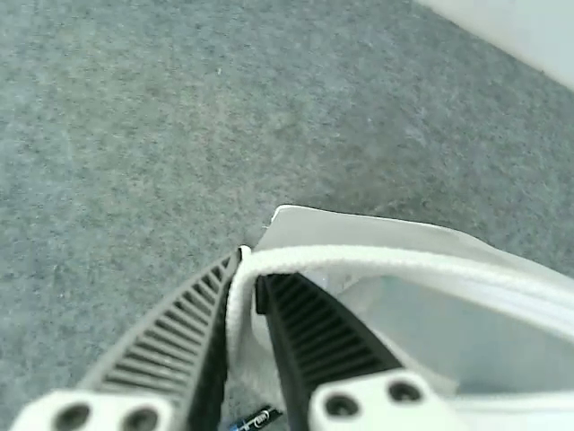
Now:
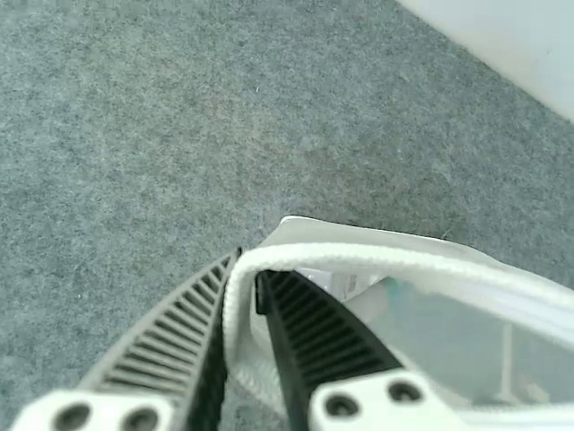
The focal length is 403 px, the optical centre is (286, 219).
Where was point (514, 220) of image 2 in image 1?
[494, 179]
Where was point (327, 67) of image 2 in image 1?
[289, 42]
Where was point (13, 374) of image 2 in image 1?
[5, 377]
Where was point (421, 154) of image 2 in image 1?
[393, 121]
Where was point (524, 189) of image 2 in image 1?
[501, 146]
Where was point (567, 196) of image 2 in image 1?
[545, 148]
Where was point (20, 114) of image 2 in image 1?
out of view
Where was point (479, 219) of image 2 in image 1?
[456, 180]
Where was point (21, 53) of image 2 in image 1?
out of view
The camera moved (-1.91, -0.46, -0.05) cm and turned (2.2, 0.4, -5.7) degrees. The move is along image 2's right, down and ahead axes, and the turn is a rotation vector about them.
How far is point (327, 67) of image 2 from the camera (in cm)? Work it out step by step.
Match in image 1: (289, 42)
Lens distortion: small
With the camera's turn undone = (289, 42) rotated by (-2.2, -0.4, 5.7) degrees = (303, 61)
Parallax in x = 303 − 327 = -24 px
Pixels from centre = 303 − 286 = 17 px
Depth = (focal length × move right − pixels from centre × move ahead) / parallax = (403 × (-1.91) − 17 × (-0.05)) / (-24) = (-769.73 − (-0.85)) / (-24) = -768.88 / (-24) = 32.0 cm
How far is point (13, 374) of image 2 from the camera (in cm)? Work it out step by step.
Match in image 1: (5, 377)
Lens distortion: small
With the camera's turn undone = (5, 377) rotated by (-2.2, -0.4, 5.7) degrees = (-19, 366)
Parallax in x = -19 − 13 = -32 px
Pixels from centre = -19 − 286 = -305 px
Depth = (focal length × move right − pixels from centre × move ahead) / parallax = (403 × (-1.91) − (-305) × (-0.05)) / (-32) = (-769.73 − 15.25) / (-32) = -784.98 / (-32) = 24.5 cm
